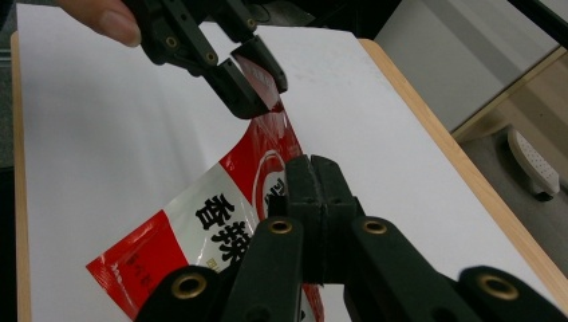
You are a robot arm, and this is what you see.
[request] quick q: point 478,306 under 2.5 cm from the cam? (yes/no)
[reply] No.
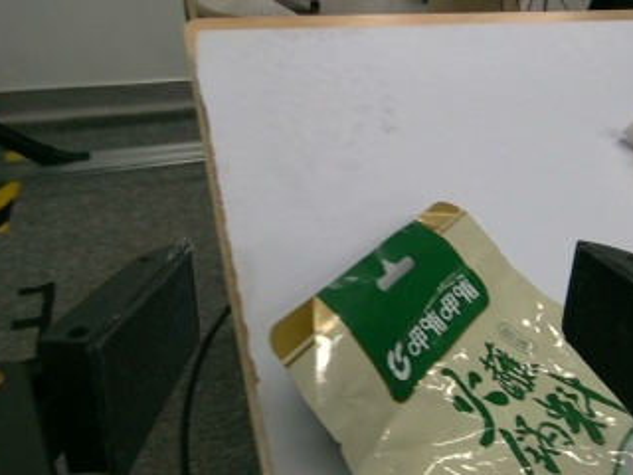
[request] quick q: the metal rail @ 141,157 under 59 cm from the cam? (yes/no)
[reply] No.
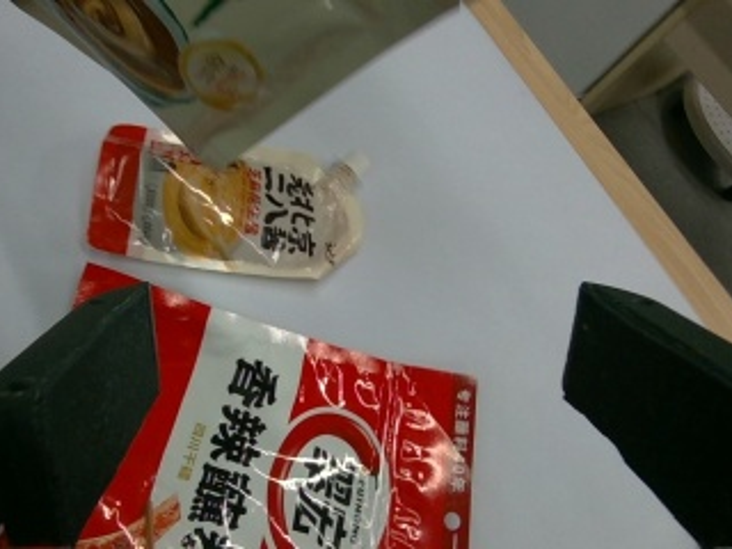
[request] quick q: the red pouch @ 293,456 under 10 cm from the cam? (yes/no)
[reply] No.
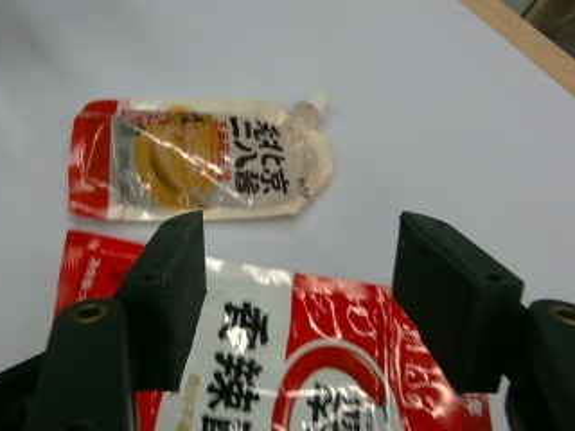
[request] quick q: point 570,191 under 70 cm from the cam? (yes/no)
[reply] Yes.
